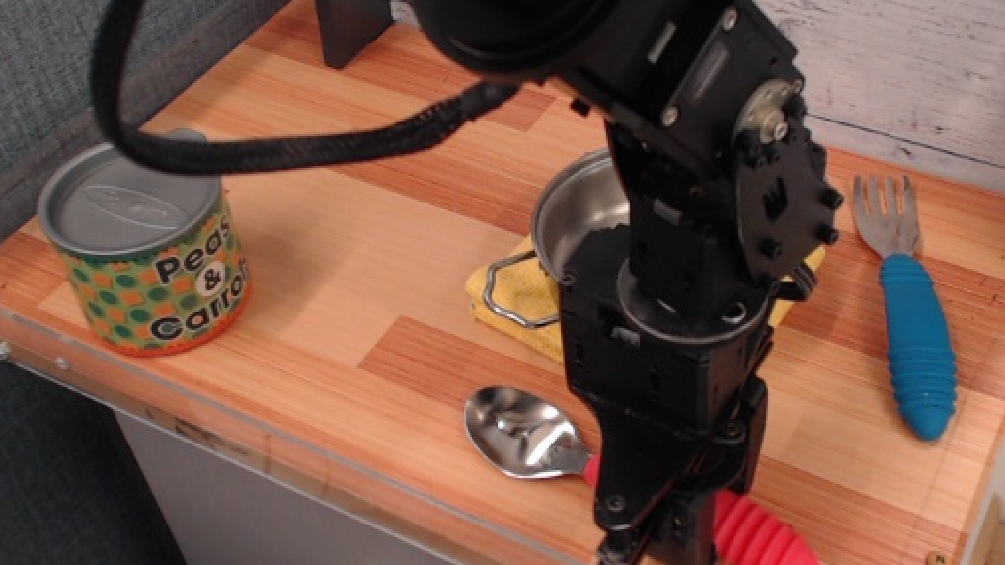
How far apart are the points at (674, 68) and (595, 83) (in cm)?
1.8
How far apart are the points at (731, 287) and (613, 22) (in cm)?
11.9
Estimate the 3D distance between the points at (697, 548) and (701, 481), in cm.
2.3
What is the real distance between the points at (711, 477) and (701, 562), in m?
0.04
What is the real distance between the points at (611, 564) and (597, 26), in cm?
18.4
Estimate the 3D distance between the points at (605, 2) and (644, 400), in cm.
16.5
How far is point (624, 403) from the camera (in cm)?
34.6
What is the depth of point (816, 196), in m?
0.30
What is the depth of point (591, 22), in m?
0.20
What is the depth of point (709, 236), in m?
0.28
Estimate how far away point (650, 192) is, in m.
0.29
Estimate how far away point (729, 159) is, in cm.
26.4
